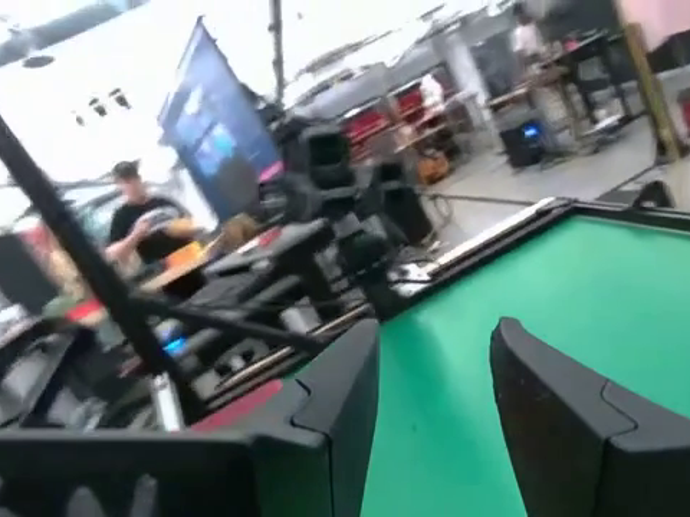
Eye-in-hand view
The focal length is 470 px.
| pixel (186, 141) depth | 151.0cm |
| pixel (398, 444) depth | 45.2cm |
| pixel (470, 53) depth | 506.9cm |
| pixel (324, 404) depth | 6.7cm |
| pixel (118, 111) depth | 398.3cm |
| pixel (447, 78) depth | 513.4cm |
